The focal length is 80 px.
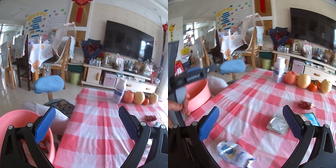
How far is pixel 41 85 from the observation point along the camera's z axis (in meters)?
0.54

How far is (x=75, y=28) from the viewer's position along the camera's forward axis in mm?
1284

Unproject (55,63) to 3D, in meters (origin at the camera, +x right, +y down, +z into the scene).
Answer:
(-0.480, -0.345, 1.247)

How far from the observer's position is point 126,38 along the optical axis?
1323 millimetres

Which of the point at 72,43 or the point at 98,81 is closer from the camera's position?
the point at 72,43

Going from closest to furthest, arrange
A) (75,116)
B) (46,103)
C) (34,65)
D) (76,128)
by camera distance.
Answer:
(76,128)
(75,116)
(46,103)
(34,65)

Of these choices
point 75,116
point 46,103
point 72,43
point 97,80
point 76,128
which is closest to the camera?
point 76,128

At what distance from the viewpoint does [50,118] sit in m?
0.09

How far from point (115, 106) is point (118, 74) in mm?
1225

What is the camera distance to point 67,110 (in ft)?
1.91

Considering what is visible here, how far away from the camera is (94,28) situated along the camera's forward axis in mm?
1407

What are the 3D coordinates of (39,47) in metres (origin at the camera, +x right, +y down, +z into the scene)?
(-0.665, -0.543, 0.985)

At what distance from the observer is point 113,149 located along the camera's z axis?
0.17 m

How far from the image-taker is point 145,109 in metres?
0.35

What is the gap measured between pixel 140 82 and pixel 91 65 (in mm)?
1066

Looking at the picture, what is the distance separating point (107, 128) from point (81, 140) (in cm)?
10.4

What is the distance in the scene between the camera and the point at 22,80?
58.44 inches

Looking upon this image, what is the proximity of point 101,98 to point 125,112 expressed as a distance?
0.36 m

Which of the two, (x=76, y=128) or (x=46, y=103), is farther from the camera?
(x=46, y=103)

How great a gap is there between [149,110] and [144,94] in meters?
0.10

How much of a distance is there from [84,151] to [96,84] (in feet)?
4.54

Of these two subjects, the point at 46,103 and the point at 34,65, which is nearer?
the point at 46,103

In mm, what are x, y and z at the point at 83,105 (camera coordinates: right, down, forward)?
(-4, 99, 366)
